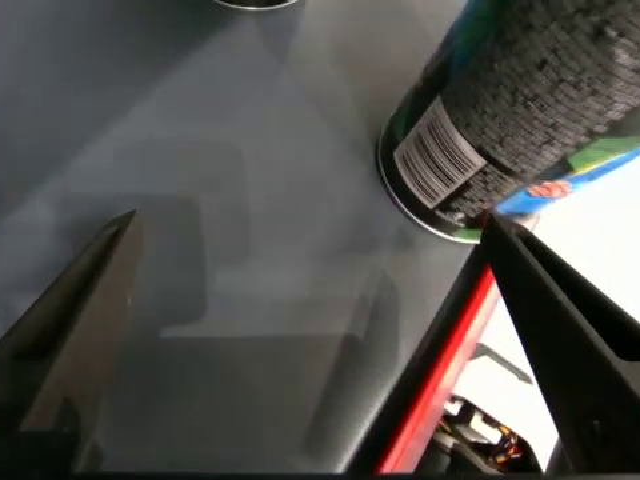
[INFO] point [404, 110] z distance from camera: 15.2 cm
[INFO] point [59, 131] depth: 14.4 cm
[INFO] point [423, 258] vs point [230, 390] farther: Point [423, 258]
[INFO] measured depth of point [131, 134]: 14.9 cm
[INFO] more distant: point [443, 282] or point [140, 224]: Point [443, 282]
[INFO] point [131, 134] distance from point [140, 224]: 5.1 cm
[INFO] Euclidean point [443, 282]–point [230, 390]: 8.0 cm
